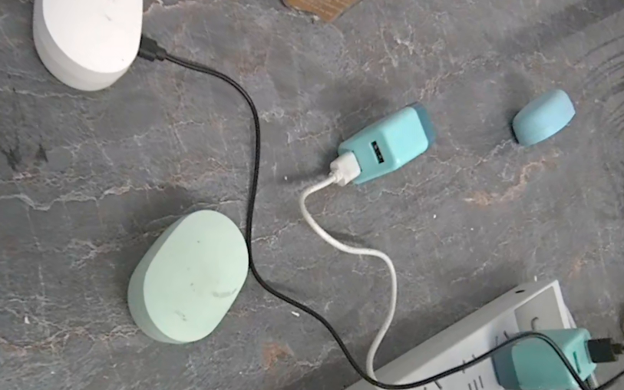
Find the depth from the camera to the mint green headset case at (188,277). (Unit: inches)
~8.2 inches

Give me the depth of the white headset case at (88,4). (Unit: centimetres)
~21.0 centimetres

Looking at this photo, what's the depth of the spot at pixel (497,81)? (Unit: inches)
~19.2 inches

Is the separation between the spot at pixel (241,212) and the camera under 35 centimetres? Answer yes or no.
Yes

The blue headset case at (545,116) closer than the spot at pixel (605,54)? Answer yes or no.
Yes

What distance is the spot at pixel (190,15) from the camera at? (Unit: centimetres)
~27.7 centimetres

